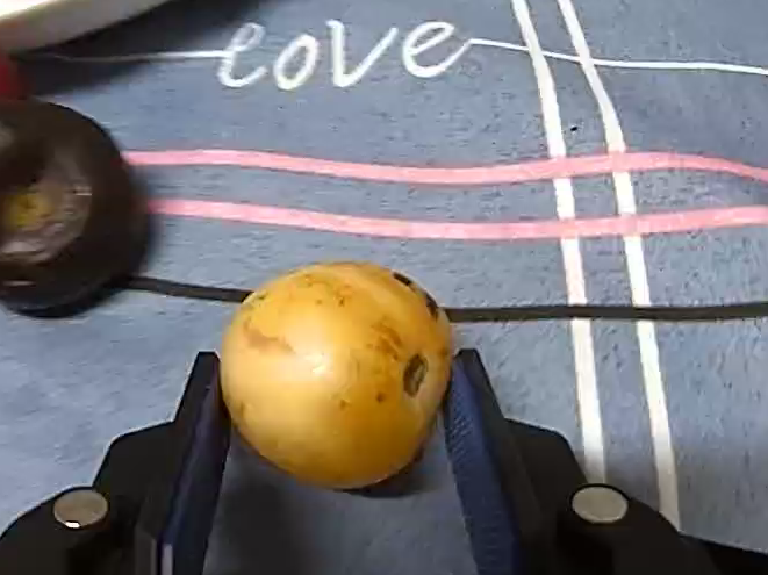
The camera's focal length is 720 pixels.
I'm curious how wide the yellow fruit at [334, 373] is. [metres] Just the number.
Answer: 0.036
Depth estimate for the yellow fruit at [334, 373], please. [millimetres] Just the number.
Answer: 100
